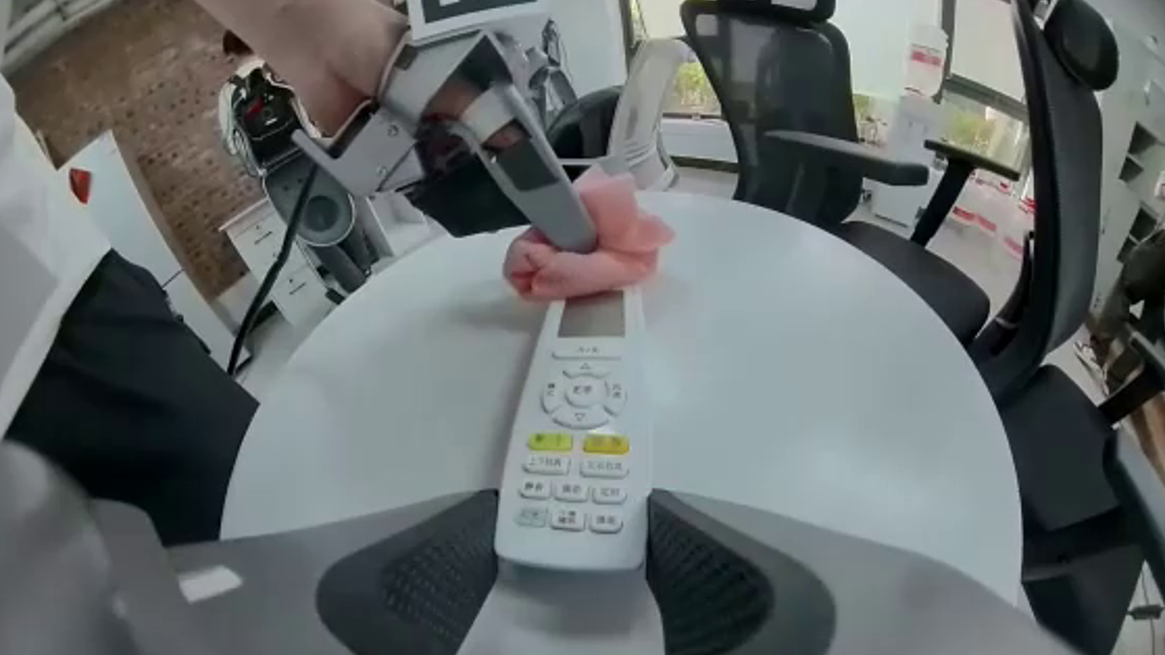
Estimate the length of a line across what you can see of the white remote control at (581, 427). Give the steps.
Actual size: about 5.3 cm
Endpoints: (515, 422), (652, 433)
Apparent size = sqrt((652 - 515)^2 + (433 - 422)^2) = 137 px
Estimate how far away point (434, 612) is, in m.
0.067
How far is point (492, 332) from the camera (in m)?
0.200
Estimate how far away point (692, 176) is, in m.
2.589
